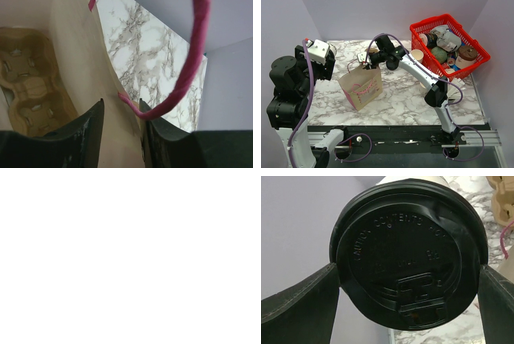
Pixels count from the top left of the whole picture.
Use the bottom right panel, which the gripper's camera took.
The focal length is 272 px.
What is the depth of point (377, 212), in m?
0.132
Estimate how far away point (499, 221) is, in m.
0.591
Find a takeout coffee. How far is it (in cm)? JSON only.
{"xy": [409, 250], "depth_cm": 14.0}
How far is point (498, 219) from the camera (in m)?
0.594
